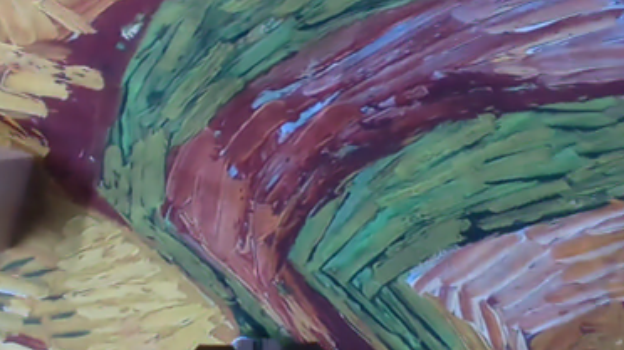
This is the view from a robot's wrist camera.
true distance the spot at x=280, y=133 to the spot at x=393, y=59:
7.5 centimeters
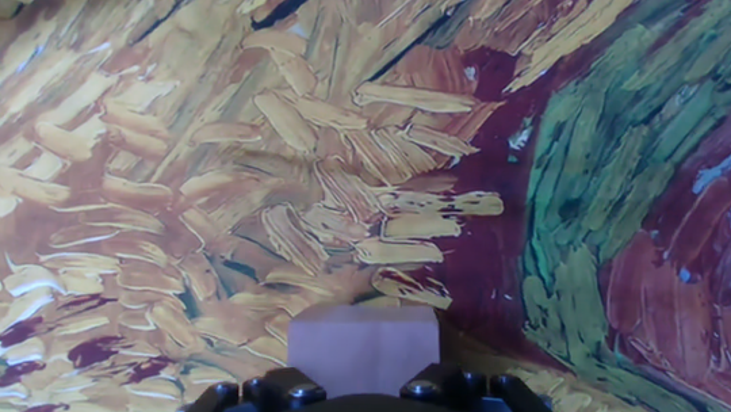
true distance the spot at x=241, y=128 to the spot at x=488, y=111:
12.2 centimeters
